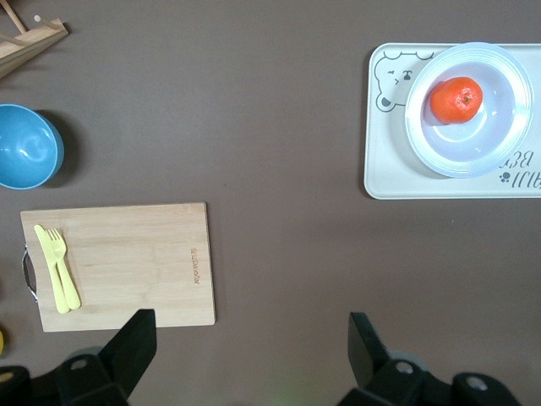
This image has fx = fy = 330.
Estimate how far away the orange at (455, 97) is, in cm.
53.1
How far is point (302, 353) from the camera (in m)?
0.658
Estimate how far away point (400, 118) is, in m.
0.576
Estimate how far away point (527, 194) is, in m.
0.607
